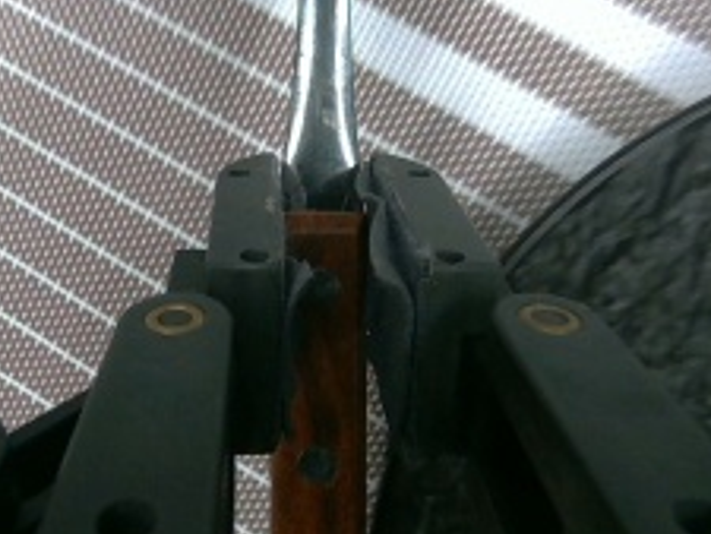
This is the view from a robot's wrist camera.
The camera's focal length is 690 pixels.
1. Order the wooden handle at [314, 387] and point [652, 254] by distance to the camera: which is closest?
The wooden handle at [314, 387].
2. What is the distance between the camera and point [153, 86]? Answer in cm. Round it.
Around 15 cm.
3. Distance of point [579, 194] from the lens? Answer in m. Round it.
Around 0.12 m.
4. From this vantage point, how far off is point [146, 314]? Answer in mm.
Around 75 mm.
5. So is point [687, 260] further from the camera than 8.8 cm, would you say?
Yes.
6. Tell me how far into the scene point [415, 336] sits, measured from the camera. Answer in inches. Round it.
Around 3 in.
